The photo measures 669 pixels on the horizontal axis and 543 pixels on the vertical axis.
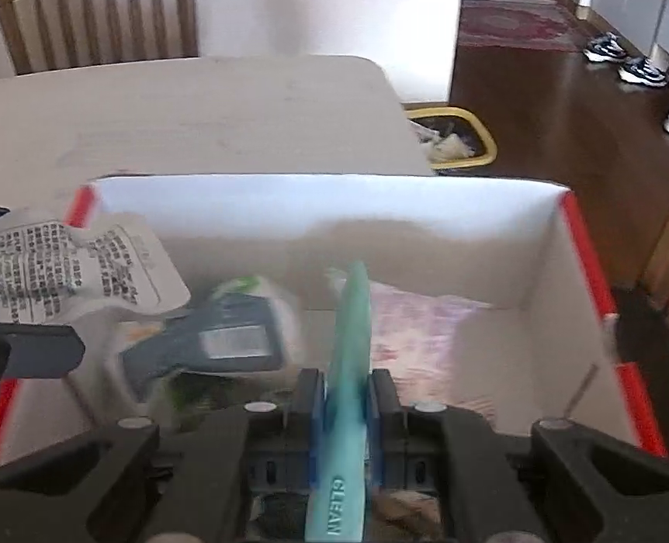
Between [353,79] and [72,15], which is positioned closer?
[353,79]

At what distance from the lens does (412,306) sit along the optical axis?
0.266m

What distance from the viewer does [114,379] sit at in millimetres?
291

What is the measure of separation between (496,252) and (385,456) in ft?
0.858

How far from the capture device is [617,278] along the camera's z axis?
141.8 cm

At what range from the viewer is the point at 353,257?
345 millimetres

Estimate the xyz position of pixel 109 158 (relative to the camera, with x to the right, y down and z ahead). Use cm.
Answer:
(-21.0, -10.3, 50.3)

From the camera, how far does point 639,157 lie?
1814 mm

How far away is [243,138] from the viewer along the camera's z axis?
0.520m

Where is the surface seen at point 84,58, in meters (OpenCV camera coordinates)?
(-0.572, -0.479, 1.168)

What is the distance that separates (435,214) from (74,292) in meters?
0.205

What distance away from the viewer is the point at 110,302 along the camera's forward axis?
7.28 inches

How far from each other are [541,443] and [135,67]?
0.659m

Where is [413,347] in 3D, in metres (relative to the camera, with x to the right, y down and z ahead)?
(0.035, 0.033, 0.253)

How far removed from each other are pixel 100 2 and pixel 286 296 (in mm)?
1097

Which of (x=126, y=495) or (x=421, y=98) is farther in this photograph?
(x=421, y=98)

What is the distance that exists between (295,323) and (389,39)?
3.751 ft

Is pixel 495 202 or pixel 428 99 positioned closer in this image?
pixel 495 202

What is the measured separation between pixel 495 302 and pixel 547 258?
0.055 m

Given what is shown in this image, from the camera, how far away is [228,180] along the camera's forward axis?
30.8cm

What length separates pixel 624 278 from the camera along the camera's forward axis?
4.651 ft

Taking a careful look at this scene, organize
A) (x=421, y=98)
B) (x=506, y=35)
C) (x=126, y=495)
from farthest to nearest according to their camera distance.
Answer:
(x=506, y=35), (x=421, y=98), (x=126, y=495)

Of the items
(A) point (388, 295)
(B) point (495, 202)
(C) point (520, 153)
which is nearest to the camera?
(A) point (388, 295)
